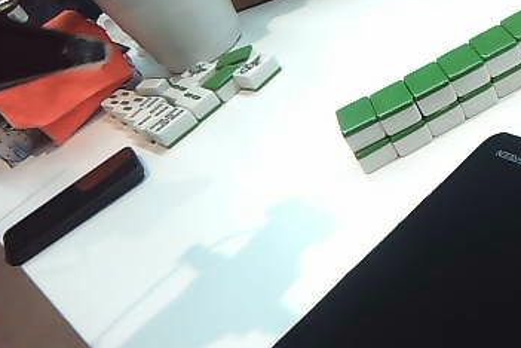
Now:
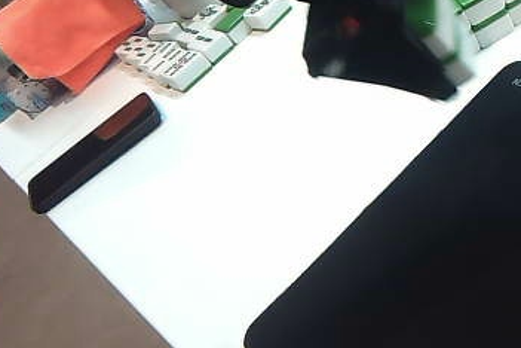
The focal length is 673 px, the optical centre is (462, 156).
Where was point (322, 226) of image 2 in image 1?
[304, 290]
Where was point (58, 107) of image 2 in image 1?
[39, 157]
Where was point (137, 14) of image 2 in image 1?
[125, 67]
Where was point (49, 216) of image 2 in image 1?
[24, 268]
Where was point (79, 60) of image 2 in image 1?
[64, 111]
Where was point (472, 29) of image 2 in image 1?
[458, 100]
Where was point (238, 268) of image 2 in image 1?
[216, 330]
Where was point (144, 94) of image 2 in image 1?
[128, 148]
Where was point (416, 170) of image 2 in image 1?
[399, 237]
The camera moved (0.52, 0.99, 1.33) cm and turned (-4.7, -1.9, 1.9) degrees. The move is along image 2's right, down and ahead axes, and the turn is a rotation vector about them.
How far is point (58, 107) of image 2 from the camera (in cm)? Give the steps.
Match in image 1: (39, 157)
Lens distortion: small
Corrected for the turn = (39, 157) rotated by (4.7, 1.9, -1.9) degrees = (68, 116)
Shift in x = 68 − 58 = 10 px
Pixels from centre = 68 − 462 = -394 px
Depth = (focal length × move right − pixels from centre × move ahead) / shift = (673 × 0.52 − (-394) × 1.33) / 10 = (349.96 − (-524.02)) / 10 = 873.98 / 10 = 87.4 cm
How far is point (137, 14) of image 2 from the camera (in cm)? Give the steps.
Match in image 1: (125, 67)
Lens distortion: small
Corrected for the turn = (125, 67) rotated by (4.7, 1.9, -1.9) degrees = (144, 23)
Shift in y = 23 − 14 = 9 px, too small to triangulate
Estimated depth ≈ 88.5 cm
